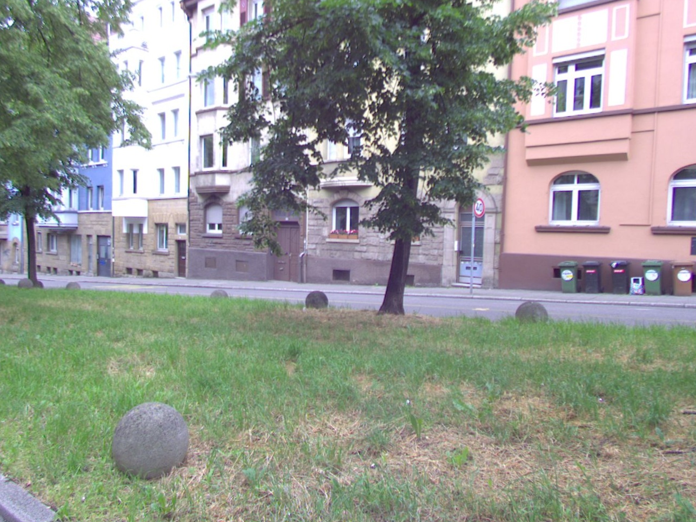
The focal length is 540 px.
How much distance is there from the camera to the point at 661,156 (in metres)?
15.6

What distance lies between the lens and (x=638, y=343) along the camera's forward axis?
634 cm

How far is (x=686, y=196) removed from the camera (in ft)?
51.8

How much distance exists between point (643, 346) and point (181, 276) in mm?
27258

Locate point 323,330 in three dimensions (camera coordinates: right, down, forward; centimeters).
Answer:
(-36, 96, 769)

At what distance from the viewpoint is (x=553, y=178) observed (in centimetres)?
1751

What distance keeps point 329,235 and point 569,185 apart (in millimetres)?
9779

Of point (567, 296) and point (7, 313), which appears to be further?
point (567, 296)

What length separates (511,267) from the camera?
717 inches

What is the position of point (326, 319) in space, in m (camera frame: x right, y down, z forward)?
(-0.37, 0.92, 8.83)

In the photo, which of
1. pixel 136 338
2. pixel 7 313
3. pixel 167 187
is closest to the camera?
pixel 136 338

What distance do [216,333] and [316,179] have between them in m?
2.71

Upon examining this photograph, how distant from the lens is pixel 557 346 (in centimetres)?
630

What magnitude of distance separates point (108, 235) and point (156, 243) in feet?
18.9

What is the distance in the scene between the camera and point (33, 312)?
34.9 ft

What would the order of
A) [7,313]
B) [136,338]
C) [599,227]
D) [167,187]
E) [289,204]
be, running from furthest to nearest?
[167,187]
[599,227]
[7,313]
[289,204]
[136,338]

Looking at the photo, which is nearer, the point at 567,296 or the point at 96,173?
the point at 567,296

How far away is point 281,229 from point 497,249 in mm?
10860

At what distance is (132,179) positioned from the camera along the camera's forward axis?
31841 millimetres

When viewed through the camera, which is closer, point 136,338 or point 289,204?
point 136,338

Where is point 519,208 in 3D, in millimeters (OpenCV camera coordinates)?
(5573, -1692, 18094)

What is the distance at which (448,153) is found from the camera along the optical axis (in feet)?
27.0

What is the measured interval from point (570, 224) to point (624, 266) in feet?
7.27
